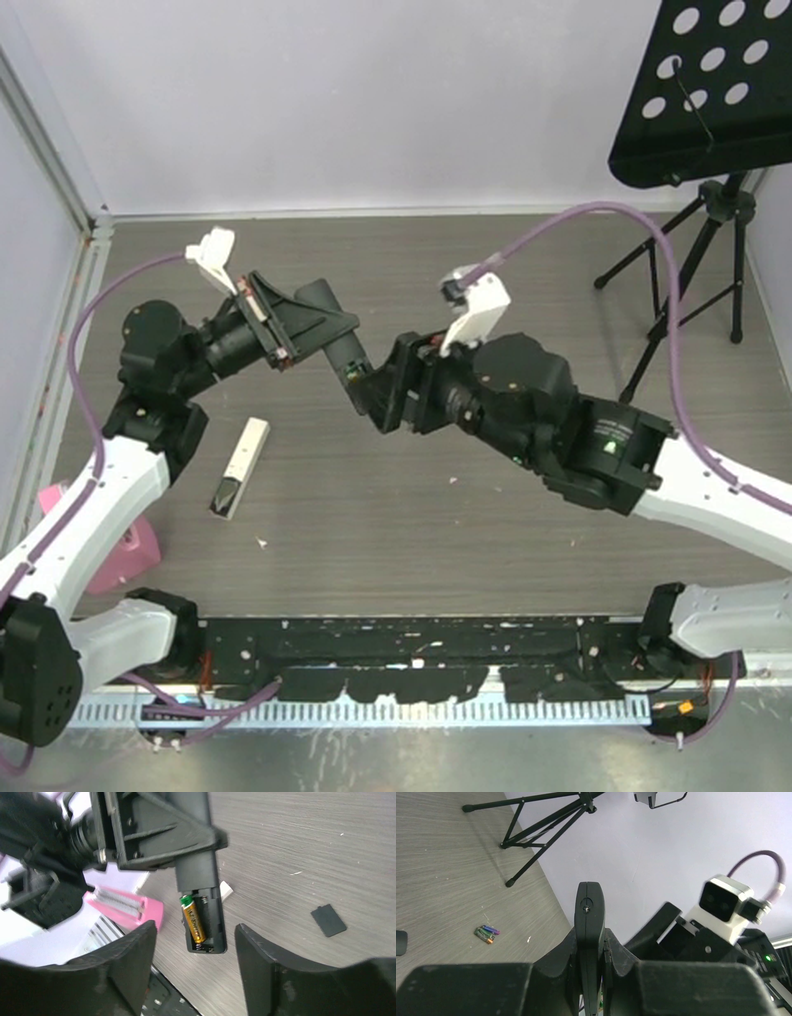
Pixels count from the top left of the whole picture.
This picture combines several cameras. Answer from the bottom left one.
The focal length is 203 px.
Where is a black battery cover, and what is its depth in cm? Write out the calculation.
Location: (328, 920)
Edge pixels: (318, 906), (337, 933)
Span in the image = sqrt((337 - 318)**2 + (933 - 906)**2) = 33 px
Real span ~ 6.0 cm
Depth = focal length * real span / span in the image = 203 * 6.0 / 33 = 36.9 cm
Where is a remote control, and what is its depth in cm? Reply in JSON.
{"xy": [201, 871], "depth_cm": 16.4}
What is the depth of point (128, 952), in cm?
9.3
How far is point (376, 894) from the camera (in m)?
0.363
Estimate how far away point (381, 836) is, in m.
0.391
